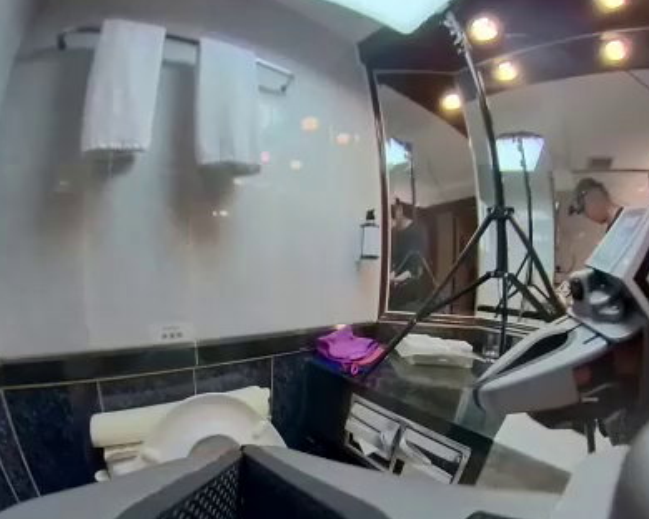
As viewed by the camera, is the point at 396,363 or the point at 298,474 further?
the point at 396,363

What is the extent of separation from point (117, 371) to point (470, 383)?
885 millimetres

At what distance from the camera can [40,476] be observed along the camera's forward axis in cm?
18.7

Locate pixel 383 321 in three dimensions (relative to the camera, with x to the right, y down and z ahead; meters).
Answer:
(0.232, 0.229, 0.976)

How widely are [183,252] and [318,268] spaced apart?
40.3 cm

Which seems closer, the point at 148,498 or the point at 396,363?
the point at 148,498

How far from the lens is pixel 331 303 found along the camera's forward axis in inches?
32.28

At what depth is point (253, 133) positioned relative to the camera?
0.541 m

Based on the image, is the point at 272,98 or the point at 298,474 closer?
the point at 298,474

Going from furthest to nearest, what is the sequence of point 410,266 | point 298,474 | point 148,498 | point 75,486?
1. point 410,266
2. point 75,486
3. point 298,474
4. point 148,498

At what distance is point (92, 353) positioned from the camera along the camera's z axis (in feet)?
1.132

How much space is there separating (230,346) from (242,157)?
0.444 metres

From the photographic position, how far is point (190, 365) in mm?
494

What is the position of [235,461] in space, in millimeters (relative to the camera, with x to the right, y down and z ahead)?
(-30, 78, 73)

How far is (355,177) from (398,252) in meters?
0.332

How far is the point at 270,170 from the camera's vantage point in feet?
2.245

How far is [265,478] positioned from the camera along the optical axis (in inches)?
2.73

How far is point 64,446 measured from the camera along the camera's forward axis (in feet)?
0.832

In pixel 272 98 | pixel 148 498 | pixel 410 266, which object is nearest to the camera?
pixel 148 498

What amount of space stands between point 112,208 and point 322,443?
3.151 ft

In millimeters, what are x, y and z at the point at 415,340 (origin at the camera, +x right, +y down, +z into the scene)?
(313, 255, 839)

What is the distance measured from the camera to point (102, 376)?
0.351 metres

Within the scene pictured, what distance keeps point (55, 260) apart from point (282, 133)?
0.661 metres
